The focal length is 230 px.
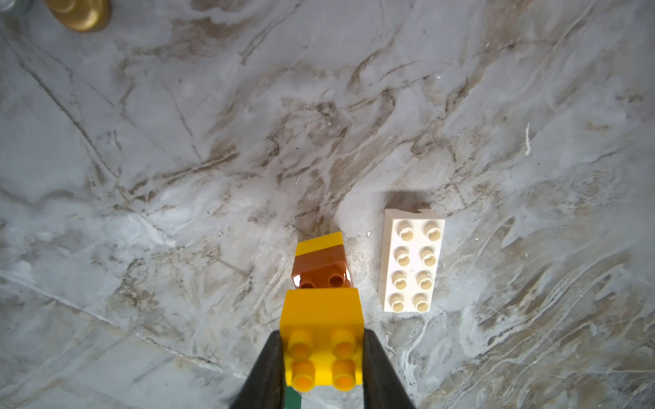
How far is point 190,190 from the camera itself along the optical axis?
152mm

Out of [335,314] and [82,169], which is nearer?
[335,314]

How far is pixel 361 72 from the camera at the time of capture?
0.428ft

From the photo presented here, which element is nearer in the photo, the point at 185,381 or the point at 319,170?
the point at 319,170

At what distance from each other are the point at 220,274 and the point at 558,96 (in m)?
0.241

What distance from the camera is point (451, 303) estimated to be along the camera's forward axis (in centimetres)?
17.8

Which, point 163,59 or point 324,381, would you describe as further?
point 163,59

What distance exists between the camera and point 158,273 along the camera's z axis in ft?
0.561

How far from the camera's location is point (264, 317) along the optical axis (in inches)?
7.19

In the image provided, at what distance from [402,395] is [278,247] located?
0.387 feet

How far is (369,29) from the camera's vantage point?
0.124 m

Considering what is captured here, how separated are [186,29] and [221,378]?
24.4 cm

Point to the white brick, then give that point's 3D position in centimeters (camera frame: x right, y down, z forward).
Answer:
[411, 263], at (5.6, 3.1, 14.6)

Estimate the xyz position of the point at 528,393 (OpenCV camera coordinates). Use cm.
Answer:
(18.6, 15.3, 20.8)

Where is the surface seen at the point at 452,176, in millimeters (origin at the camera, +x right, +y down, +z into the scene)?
(83, -22, 148)

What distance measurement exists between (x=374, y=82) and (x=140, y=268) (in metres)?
0.201

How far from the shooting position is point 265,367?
0.240 ft

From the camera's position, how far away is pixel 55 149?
144mm

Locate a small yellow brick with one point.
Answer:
(321, 311)
